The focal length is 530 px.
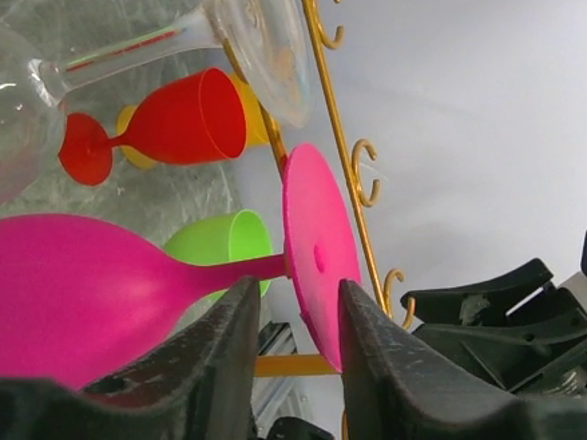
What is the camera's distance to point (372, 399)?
87 millimetres

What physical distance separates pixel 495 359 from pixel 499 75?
448 mm

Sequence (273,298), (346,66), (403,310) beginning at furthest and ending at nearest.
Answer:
(273,298)
(403,310)
(346,66)

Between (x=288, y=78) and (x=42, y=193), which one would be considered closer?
(x=288, y=78)

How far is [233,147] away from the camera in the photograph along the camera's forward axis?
49.6 cm

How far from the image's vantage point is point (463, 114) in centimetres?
72.0

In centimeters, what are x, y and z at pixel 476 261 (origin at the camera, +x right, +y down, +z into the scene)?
(27.4, 6.2, 77.5)

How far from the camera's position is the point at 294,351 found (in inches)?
36.63

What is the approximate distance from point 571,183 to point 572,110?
9.9 centimetres

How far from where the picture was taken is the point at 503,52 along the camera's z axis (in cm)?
68.2

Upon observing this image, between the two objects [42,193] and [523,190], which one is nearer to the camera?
[42,193]

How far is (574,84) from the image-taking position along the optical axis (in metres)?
0.665

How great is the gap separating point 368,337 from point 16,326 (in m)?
0.117

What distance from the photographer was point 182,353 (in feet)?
0.297

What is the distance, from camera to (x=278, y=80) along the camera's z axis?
6.07 inches

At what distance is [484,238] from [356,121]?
0.256 metres

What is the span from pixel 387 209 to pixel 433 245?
89mm

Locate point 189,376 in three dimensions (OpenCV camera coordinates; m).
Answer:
(-0.016, 0.024, 0.080)

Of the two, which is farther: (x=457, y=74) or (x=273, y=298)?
(x=273, y=298)

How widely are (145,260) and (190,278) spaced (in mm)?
17

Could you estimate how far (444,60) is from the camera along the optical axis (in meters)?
0.708

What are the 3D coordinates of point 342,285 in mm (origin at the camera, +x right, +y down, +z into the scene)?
(13, 17, 140)

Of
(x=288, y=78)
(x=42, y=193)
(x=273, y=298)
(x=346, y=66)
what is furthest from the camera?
(x=273, y=298)
